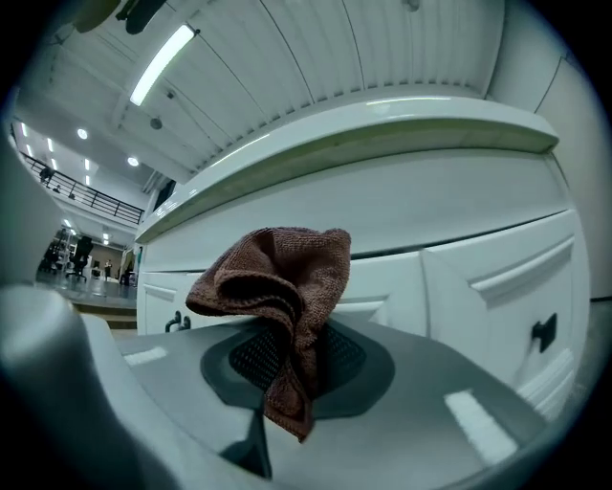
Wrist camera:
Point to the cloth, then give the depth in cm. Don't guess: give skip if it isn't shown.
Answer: (279, 287), 8 centimeters
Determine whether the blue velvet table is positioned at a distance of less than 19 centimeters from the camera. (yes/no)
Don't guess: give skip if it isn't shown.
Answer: skip
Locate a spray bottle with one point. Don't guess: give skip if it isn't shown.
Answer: skip
